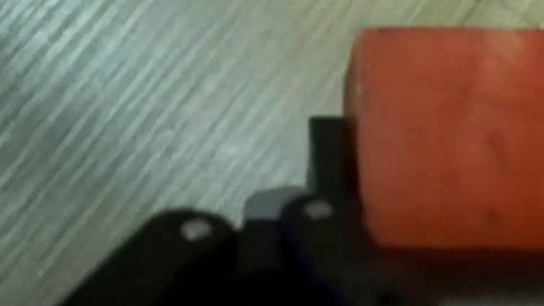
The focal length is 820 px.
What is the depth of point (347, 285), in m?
0.099
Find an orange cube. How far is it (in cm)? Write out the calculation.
Location: (474, 140)
Endpoints: (468, 251), (472, 28)
Apparent span = sqrt((472 - 468)^2 + (251 - 28)^2) = 223 px
Physical span: about 4.0 cm
Depth = focal length * physical span / apparent span = 820 * 4.0 / 223 = 14.7 cm
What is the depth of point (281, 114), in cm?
19.7
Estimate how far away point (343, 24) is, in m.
0.203
